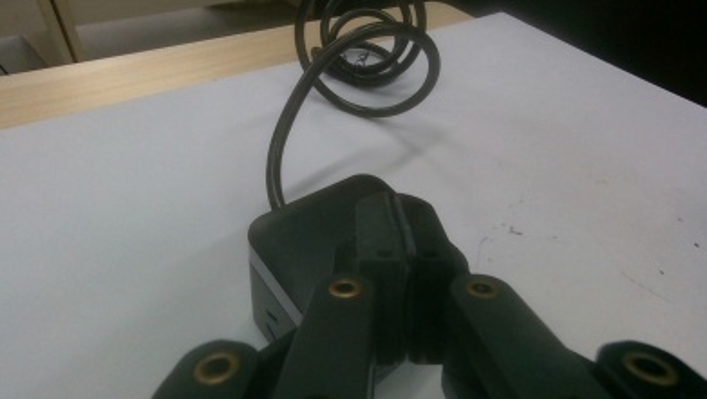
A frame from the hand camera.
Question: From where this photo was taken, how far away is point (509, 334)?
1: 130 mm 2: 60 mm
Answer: 2

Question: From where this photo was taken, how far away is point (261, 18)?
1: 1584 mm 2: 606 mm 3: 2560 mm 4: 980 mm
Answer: 1

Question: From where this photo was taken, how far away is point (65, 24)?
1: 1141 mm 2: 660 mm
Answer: 1

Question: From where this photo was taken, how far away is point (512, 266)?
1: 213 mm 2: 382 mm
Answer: 1

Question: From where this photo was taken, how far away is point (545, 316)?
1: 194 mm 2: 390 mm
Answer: 1

